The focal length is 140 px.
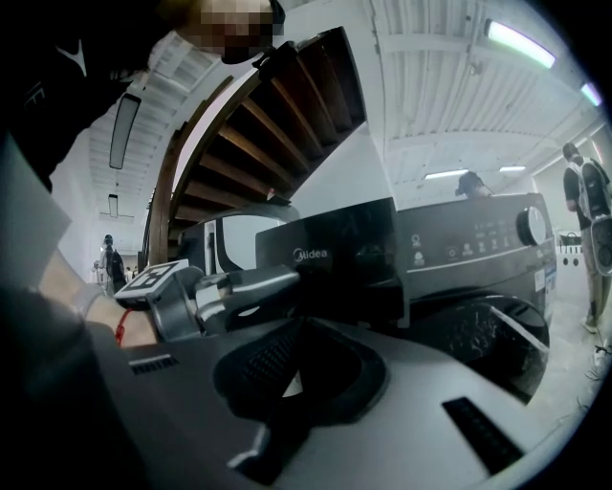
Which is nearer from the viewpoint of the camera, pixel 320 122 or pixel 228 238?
pixel 228 238

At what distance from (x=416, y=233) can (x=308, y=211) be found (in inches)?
67.05

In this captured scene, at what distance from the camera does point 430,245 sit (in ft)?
0.540

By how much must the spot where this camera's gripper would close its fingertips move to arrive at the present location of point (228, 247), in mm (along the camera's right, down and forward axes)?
(-305, -43, 417)

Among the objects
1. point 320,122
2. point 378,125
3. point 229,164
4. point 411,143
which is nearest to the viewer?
point 229,164

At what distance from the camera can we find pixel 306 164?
1.700 m

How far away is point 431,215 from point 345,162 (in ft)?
6.066

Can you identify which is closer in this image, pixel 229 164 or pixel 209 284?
pixel 209 284

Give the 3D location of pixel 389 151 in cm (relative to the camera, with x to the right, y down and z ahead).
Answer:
(146.8, -166.6, 210.8)

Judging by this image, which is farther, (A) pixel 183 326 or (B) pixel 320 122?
(B) pixel 320 122

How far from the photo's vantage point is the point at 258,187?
4.946 feet

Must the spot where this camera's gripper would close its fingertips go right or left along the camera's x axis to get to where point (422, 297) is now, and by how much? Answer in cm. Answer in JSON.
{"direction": "right", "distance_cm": 17.3}

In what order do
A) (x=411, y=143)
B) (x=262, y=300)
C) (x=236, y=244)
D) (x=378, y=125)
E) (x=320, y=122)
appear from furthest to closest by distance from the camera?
(x=411, y=143)
(x=378, y=125)
(x=320, y=122)
(x=236, y=244)
(x=262, y=300)

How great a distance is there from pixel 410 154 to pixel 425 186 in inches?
54.94

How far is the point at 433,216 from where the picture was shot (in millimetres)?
164

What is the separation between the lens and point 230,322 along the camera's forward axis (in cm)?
11.4

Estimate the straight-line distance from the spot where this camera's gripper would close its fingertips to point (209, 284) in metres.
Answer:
0.086

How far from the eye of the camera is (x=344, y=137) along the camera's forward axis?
1.613 meters

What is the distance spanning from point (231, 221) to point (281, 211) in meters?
0.212

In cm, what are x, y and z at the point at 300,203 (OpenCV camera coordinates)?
(-9.0, -55.0, 186.4)

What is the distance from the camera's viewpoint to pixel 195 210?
1.227 metres

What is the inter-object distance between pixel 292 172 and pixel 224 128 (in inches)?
40.37

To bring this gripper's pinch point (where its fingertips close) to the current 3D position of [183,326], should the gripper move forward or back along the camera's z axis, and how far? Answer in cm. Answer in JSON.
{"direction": "back", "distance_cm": 3.4}

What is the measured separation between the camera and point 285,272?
15.1 cm

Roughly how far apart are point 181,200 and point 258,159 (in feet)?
2.598

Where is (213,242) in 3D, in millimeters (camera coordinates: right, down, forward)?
(-391, -9, 540)

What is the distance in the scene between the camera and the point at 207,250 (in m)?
0.544
